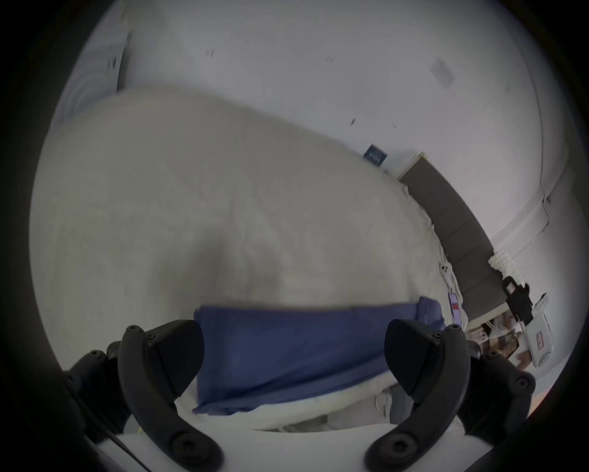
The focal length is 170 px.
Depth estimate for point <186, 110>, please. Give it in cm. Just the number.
39.3
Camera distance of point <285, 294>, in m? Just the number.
0.253
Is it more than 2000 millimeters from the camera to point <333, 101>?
No
